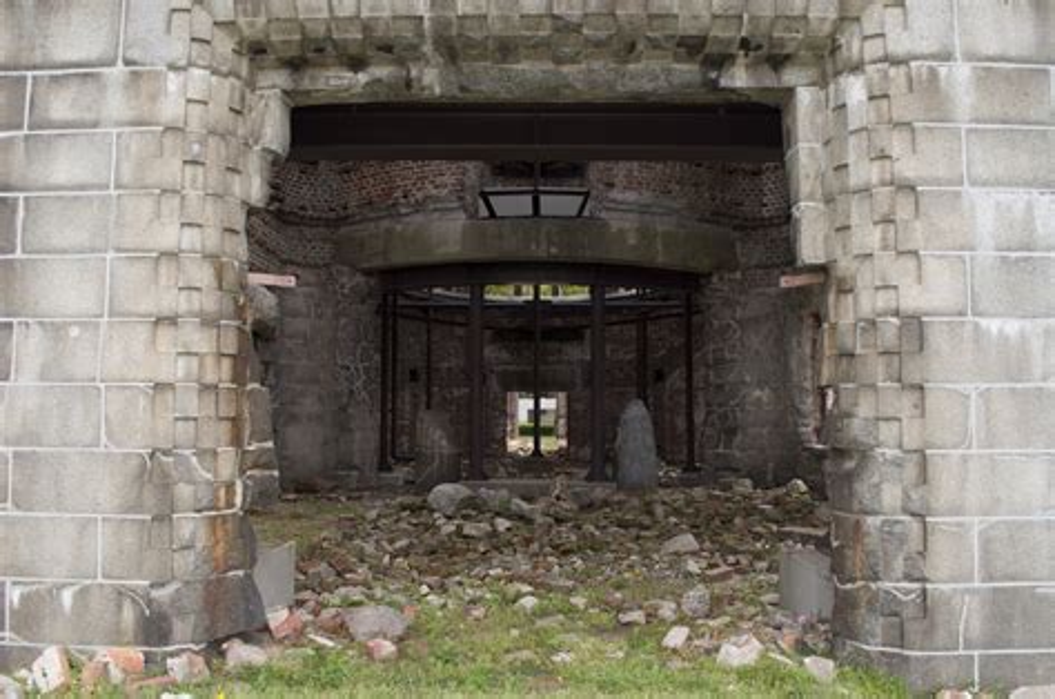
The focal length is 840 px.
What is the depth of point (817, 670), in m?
4.191
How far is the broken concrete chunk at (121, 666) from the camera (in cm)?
413.3
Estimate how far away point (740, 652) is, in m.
4.391
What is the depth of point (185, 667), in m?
4.141
